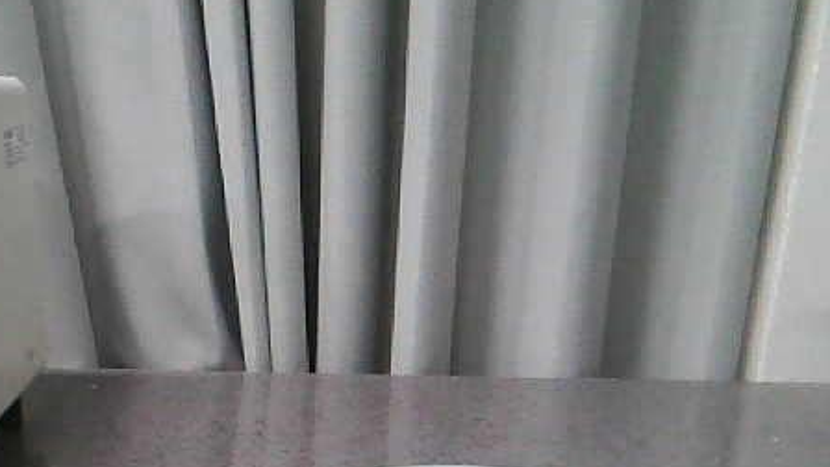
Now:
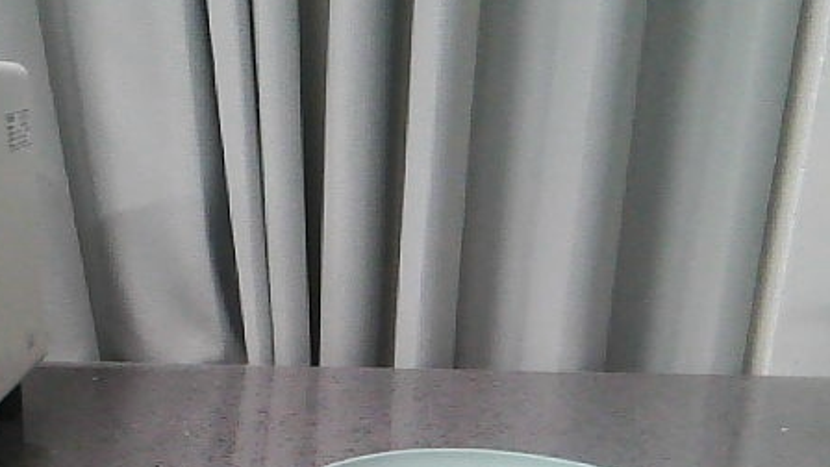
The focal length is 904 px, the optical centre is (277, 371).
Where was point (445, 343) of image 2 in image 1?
[441, 349]
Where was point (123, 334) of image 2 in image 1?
[121, 340]
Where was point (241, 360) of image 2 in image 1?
[239, 367]
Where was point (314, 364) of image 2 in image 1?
[311, 371]
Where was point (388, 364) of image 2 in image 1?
[384, 370]
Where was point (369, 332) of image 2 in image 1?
[366, 337]
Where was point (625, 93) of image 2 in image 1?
[620, 100]
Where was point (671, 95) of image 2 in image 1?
[666, 101]
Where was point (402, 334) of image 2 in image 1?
[399, 339]
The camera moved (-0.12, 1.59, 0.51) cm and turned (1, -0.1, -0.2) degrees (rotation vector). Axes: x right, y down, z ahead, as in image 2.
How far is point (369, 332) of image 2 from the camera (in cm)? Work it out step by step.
Same point in image 1: (366, 337)
Lens distortion: small
Without the rotation = (366, 337) rotated by (-1, 0.1, 0.2) degrees = (368, 353)
Disparity in y = 353 - 332 = 21 px
Pixels from centre = 353 - 371 = -18 px
Depth = (focal length × move down - pixels from centre × move ahead) / disparity = (904 × 1.59 - (-18) × 0.51) / 21 = (1437.36 - (-9.18)) / 21 = 1446.54 / 21 = 68.9 cm
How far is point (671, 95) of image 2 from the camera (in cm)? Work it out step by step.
Same point in image 1: (666, 101)
Lens distortion: small
Without the rotation = (666, 101) rotated by (-1, 0.1, 0.2) degrees = (667, 119)
Disparity in y = 119 - 95 = 24 px
Pixels from centre = 119 - 371 = -252 px
Depth = (focal length × move down - pixels from centre × move ahead) / disparity = (904 × 1.59 - (-252) × 0.51) / 24 = (1437.36 - (-128.52)) / 24 = 1565.88 / 24 = 65.2 cm
